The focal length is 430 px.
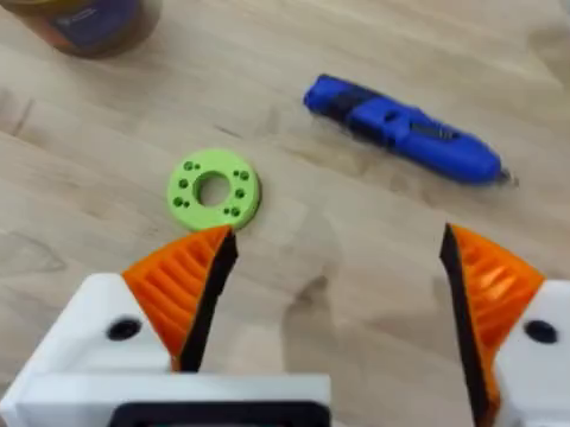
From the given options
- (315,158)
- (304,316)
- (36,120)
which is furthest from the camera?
(36,120)

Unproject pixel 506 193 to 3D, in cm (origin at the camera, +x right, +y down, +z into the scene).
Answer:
(22.7, -2.0, 42.7)

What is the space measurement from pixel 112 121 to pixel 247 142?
150 mm

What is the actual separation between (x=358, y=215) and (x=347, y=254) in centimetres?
4.2

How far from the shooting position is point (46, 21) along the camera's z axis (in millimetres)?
435

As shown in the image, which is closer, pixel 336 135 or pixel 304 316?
pixel 304 316

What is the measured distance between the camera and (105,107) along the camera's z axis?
49.2 centimetres

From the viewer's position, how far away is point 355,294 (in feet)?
1.377

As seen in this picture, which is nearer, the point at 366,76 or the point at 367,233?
the point at 367,233

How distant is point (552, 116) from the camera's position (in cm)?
44.2

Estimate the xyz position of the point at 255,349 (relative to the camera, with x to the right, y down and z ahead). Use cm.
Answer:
(-2.7, 12.9, 41.9)

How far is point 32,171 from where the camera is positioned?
1.583 feet

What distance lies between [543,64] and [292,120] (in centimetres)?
28.7

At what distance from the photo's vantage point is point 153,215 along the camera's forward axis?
1.504ft

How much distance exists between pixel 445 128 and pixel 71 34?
0.388 meters

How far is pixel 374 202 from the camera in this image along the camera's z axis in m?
0.439

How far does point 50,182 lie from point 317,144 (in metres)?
0.282

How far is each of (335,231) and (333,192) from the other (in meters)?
0.041

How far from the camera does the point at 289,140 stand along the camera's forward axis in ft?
1.521

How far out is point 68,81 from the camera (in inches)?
19.86

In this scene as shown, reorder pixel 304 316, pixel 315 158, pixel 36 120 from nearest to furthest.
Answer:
1. pixel 304 316
2. pixel 315 158
3. pixel 36 120

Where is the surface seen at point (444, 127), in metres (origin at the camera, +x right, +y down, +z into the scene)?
(0.156, -0.084, 0.410)

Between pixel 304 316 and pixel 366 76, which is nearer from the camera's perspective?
pixel 304 316
